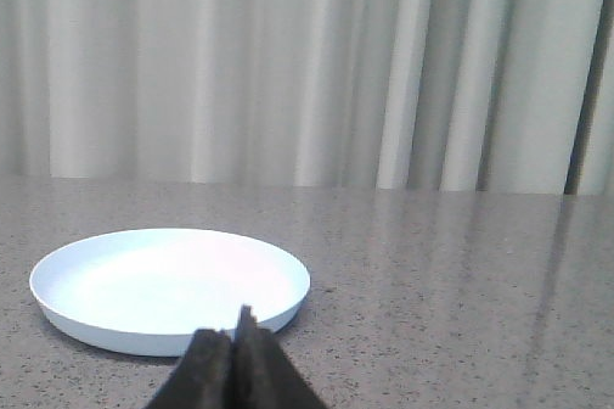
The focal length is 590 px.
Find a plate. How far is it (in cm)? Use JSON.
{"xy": [169, 289], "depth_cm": 42.4}
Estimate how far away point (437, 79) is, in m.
0.753
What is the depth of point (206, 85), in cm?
71.7
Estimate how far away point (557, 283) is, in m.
0.463
